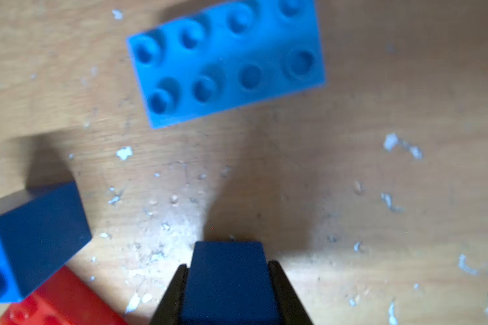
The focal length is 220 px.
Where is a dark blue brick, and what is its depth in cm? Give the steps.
Position in the image: (237, 54)
Opposite edges: (137, 77), (317, 30)
Apparent span = √((317 - 137)² + (77 - 30)²) = 186 px
Physical span ≈ 6.2 cm
Depth = focal length × physical span / apparent span = 220 × 6.2 / 186 = 7.3 cm
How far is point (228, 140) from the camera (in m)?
0.098
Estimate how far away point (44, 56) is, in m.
0.101
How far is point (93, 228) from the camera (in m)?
0.116
